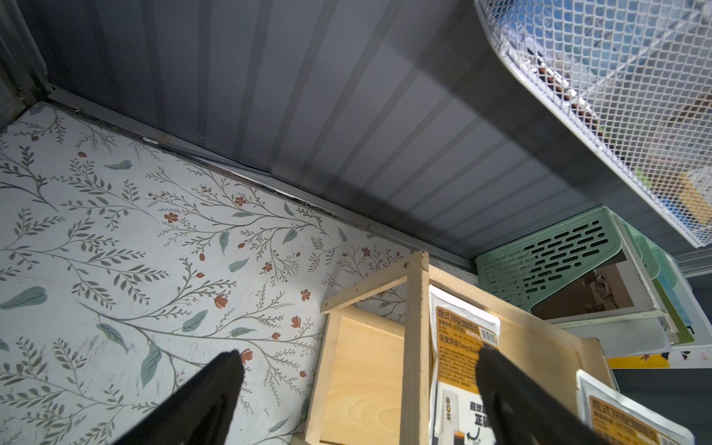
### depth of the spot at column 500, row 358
Measured from the camera, the spot at column 500, row 358 is 8.4cm away.

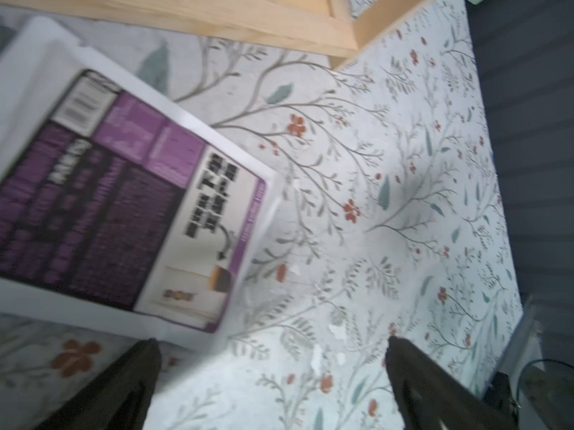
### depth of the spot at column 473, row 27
Measured from the camera, the spot at column 473, row 27 is 44.1cm away.

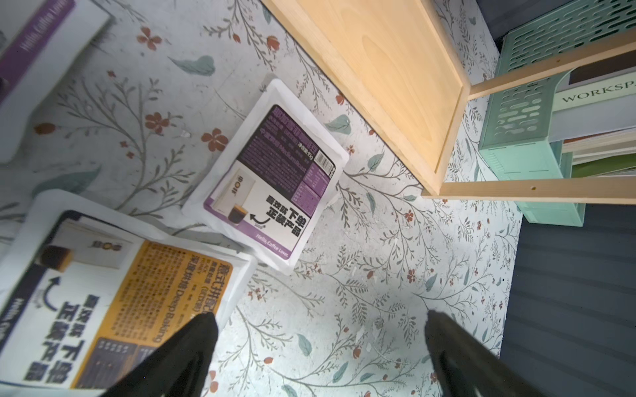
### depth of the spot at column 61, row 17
Measured from the camera, the spot at column 61, row 17 is 11.7cm away.

